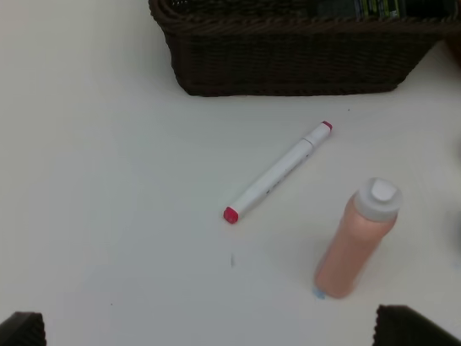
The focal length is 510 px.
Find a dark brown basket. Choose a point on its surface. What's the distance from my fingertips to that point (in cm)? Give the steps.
Where the fingertips would meet: pixel (209, 325), depth ≈ 12.4 cm
Dark brown basket: pixel (236, 45), depth ≈ 44.3 cm
Forward = object depth - fingertip depth = 44.3 - 12.4 = 31.9 cm
Right of the fingertips ≈ 3.2 cm
Down from the fingertips ≈ -16.4 cm
Distance = sqrt(forward^2 + right^2 + down^2) = sqrt(31.9^2 + 3.2^2 + (-16.4)^2) = 36.0 cm
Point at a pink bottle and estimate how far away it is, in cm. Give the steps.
Location: (371, 210)
Edge pixels: (338, 228), (376, 247)
Span in pixels = sqrt((376 - 338)^2 + (247 - 228)^2) = 42 px
Actual span ≈ 2.8 cm
Distance from the camera = focal length * actual span / span in pixels = 510 * 2.8 / 42 = 34.0 cm
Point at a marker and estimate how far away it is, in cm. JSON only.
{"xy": [307, 144], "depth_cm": 48.1}
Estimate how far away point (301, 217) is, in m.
0.455
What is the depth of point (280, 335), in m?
0.405
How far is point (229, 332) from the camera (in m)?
0.400
